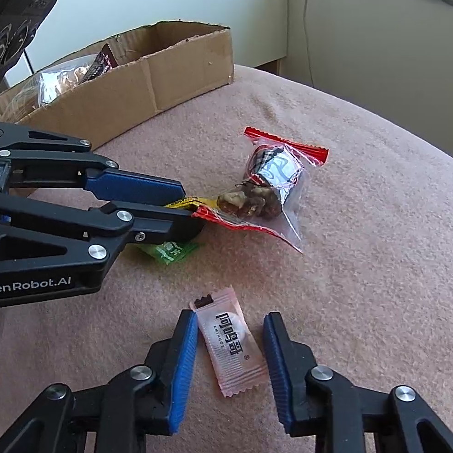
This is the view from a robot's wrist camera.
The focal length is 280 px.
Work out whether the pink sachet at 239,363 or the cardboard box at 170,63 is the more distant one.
The cardboard box.
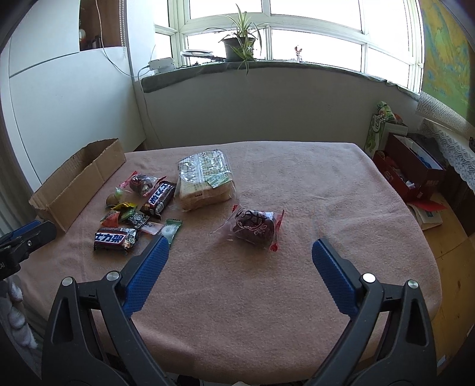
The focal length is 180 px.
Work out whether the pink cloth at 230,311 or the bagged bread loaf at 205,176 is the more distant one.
The bagged bread loaf.
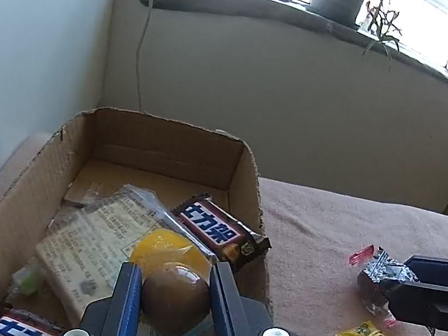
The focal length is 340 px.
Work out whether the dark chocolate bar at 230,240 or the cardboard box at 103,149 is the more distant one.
The cardboard box.
